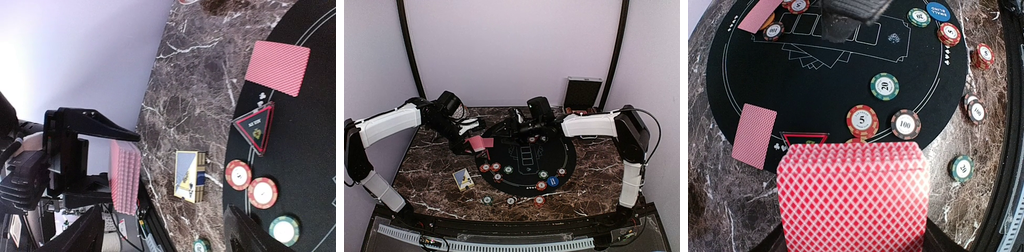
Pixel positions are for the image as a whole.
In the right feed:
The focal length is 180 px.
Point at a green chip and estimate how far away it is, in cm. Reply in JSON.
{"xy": [884, 87], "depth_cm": 24.0}
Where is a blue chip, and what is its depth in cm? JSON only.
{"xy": [938, 9], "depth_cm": 25.9}
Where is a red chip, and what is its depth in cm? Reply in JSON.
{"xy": [862, 120], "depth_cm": 23.5}
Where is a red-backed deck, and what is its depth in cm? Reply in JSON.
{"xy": [853, 196], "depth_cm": 6.6}
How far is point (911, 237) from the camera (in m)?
0.07
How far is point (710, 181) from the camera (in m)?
0.24
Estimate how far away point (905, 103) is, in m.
0.24
